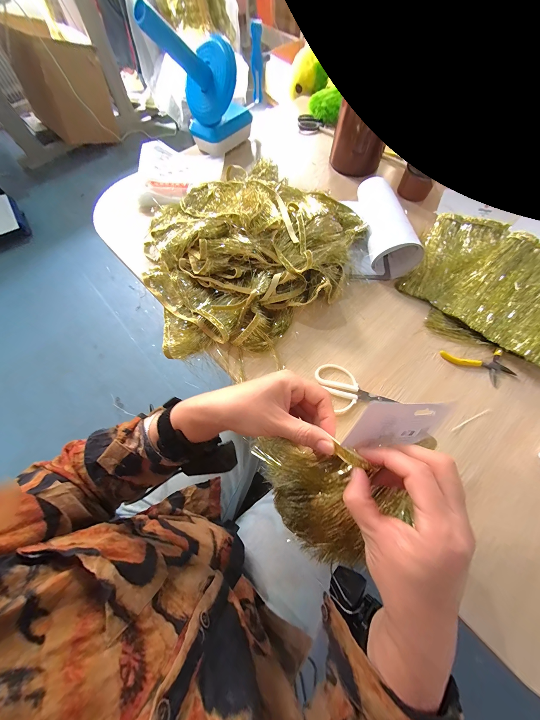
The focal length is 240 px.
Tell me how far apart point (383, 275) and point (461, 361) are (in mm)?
210

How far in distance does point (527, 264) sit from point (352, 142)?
464 millimetres

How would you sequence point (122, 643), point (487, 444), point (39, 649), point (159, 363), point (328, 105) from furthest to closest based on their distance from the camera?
point (159, 363) → point (328, 105) → point (487, 444) → point (122, 643) → point (39, 649)

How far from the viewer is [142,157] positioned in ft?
1.942

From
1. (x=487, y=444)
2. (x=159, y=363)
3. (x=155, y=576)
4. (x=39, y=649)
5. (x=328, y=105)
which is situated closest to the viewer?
(x=39, y=649)

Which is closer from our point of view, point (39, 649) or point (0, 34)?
point (39, 649)

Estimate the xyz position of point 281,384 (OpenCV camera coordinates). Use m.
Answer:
(0.011, 0.024, 0.241)

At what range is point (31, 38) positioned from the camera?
4.743ft

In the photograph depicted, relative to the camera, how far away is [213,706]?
7.30 inches

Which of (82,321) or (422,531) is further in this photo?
(82,321)

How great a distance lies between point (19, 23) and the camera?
4.607 feet

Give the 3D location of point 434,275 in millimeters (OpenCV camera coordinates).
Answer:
(308, -157, 445)

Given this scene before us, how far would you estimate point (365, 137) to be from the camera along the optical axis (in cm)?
55.5

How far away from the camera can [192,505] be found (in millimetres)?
470

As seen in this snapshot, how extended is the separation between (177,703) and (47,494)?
0.203 metres

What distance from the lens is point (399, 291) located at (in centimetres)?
47.2

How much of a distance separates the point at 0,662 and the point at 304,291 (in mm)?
475

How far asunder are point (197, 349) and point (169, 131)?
2.639 metres

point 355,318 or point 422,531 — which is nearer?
point 422,531

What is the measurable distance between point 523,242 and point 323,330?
373 millimetres

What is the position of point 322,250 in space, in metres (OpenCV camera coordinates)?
(0.095, -0.200, 0.434)

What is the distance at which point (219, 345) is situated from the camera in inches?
16.36

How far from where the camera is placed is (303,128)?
689 mm
